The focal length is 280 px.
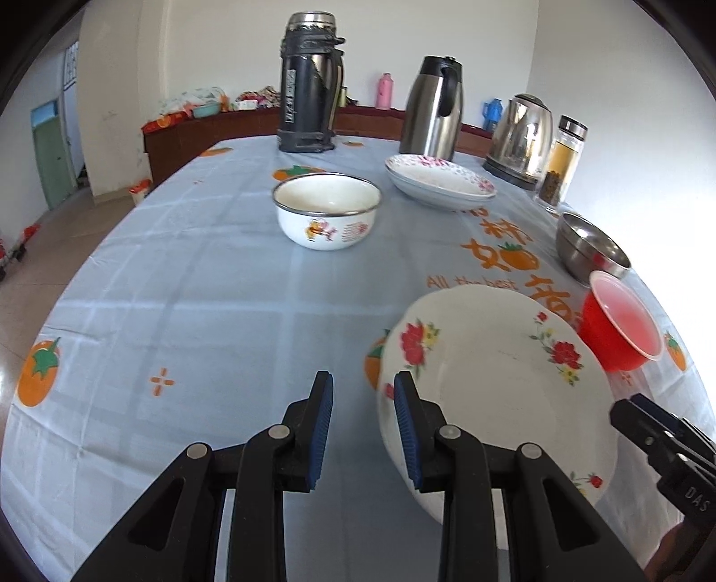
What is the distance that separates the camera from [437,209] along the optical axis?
1.157 feet

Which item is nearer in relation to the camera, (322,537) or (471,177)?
(322,537)

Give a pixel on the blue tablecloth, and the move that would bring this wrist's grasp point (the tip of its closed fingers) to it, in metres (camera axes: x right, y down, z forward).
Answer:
(179,291), offset (-0.156, -0.049, 0.070)

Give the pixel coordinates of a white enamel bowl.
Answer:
[327, 211]

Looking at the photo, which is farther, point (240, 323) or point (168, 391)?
point (240, 323)

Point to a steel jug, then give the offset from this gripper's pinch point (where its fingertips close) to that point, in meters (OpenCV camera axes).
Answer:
[434, 110], offset (0.155, -0.449, 0.321)

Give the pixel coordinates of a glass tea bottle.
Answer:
(562, 164)

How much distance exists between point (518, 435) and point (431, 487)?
4.50 inches

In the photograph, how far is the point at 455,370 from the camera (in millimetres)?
171

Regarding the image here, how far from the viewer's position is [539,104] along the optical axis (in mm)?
412

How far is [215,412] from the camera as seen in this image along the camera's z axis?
138 mm

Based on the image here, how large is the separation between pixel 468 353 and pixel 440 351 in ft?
0.086

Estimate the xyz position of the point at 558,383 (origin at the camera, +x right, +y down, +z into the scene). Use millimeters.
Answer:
(148, 56, 162)

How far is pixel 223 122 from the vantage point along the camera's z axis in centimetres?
167.8

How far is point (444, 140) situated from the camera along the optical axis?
50.3 centimetres

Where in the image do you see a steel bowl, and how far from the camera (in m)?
(589, 249), 0.235 m

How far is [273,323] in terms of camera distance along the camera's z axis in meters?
0.189

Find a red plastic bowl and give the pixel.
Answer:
(620,323)

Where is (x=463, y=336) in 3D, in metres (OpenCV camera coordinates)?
(0.071, 0.020, 0.181)

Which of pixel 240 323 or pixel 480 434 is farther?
pixel 240 323

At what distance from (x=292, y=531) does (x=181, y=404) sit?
0.099 m

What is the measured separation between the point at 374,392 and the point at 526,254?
0.269 meters

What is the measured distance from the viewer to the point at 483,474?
0.057 metres
